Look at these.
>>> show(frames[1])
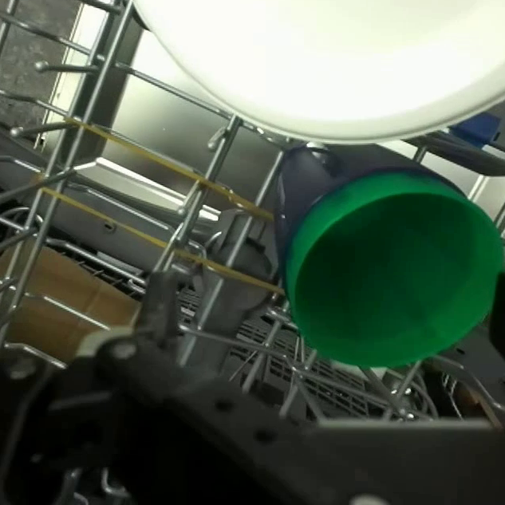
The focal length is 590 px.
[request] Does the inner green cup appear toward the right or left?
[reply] right
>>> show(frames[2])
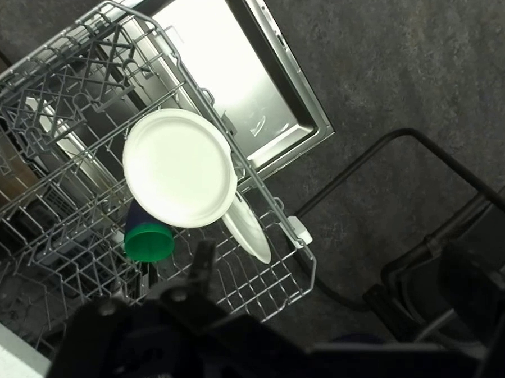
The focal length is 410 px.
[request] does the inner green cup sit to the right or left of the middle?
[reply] left
